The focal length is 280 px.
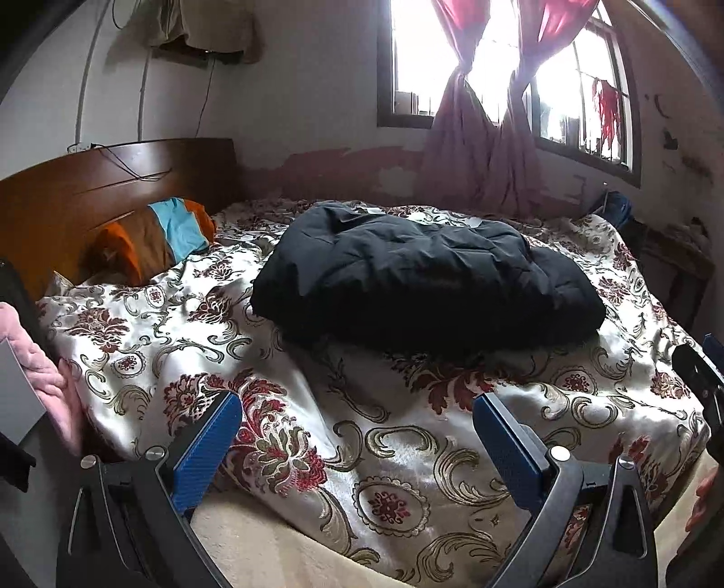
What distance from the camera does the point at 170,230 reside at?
0.785 m

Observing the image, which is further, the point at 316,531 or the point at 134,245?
the point at 134,245

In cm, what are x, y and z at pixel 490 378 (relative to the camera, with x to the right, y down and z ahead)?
(15.0, 7.4, 28.2)

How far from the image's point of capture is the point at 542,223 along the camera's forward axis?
3.923 ft

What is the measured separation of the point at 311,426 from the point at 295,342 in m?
0.117

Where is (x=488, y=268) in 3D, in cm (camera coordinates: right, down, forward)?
(16.5, -5.5, 31.9)

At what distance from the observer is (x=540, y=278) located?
321mm

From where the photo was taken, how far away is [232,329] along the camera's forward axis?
0.373 m

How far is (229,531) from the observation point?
0.465ft

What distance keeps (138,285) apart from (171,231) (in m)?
0.251

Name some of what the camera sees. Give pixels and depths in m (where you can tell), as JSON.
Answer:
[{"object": "black padded jacket", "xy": [421, 276], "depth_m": 0.311}, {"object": "floral satin cover", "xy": [398, 457], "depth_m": 0.229}, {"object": "pink cloth", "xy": [40, 361]}, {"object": "wooden headboard", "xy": [90, 190]}]

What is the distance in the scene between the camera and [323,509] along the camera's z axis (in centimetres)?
17.2

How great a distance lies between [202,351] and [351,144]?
140.5cm

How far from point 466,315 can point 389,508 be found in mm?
224

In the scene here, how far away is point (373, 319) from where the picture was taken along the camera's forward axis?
313 millimetres

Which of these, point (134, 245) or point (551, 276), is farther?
point (134, 245)

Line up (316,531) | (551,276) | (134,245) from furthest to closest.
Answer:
(134,245) > (551,276) > (316,531)

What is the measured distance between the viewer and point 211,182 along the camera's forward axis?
3.947ft
